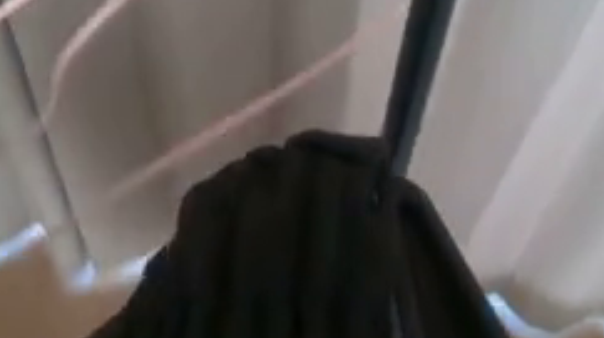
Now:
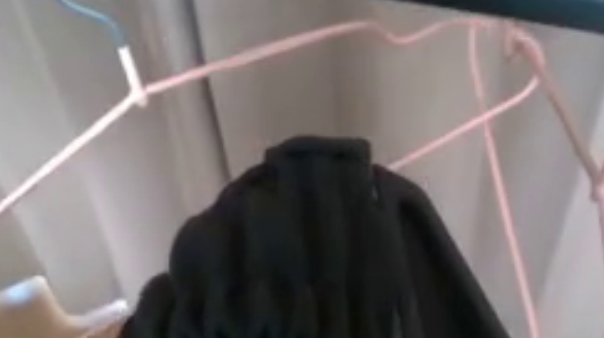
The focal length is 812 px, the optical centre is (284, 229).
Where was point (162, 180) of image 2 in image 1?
out of view
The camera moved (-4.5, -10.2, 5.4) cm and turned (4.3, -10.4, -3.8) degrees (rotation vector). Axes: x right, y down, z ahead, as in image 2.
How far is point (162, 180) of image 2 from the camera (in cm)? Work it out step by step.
Match in image 1: out of view, so can't triangulate
Estimated depth ≈ 113.0 cm
